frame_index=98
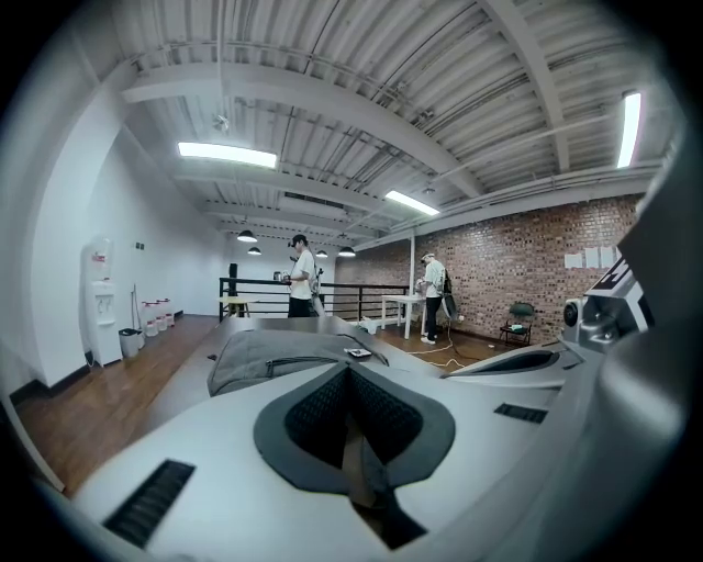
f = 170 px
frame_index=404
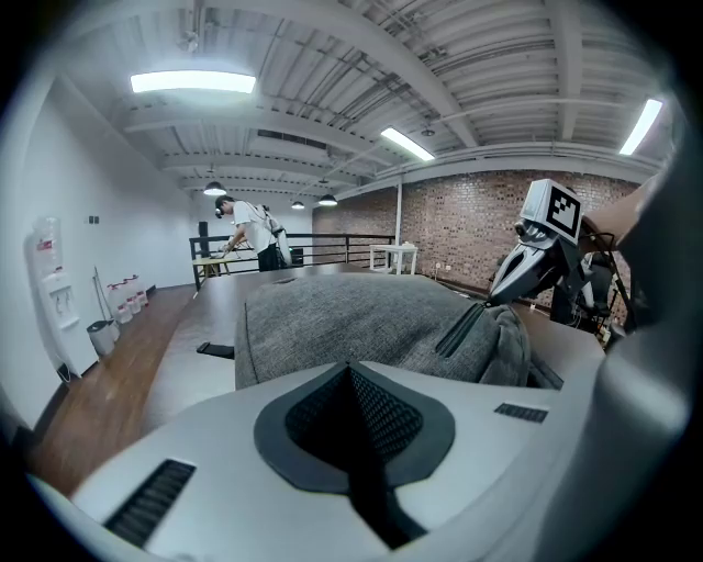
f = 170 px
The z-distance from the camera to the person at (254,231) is 1.63 metres.
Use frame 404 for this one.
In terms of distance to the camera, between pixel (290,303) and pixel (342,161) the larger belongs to pixel (342,161).
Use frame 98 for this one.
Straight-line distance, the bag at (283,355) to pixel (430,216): 4.37 metres.
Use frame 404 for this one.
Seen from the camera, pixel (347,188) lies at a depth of 5.53 metres.
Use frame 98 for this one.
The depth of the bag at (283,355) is 0.33 metres.
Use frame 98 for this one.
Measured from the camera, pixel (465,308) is 3.11 metres away.
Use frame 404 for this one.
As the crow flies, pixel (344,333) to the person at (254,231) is 1.89 metres.
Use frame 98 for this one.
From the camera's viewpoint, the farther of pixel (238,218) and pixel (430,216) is pixel (238,218).
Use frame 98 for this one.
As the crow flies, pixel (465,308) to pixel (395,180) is 3.04 metres.
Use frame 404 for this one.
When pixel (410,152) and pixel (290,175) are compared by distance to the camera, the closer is pixel (410,152).
